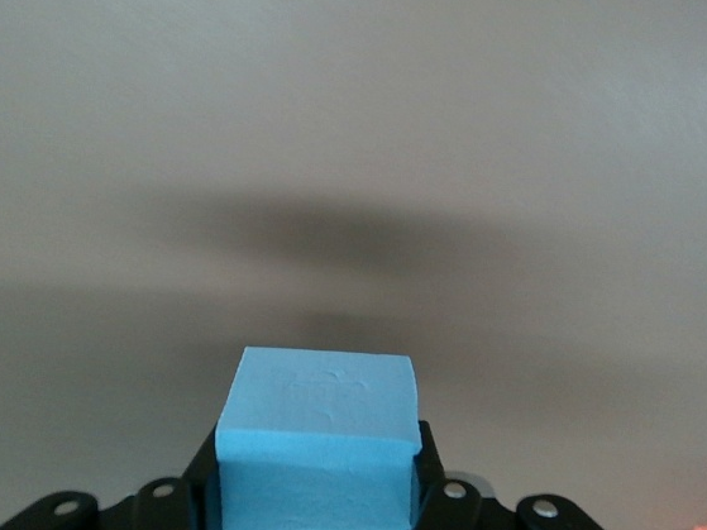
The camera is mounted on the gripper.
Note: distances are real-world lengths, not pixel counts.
### What is the direct line distance between the spot at pixel 430,128 and the spot at pixel 46,529?
232 millimetres

### How far does the spot at pixel 522,310 lie from the point of view of this shot?
294 millimetres

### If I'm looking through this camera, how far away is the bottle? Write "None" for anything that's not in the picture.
None

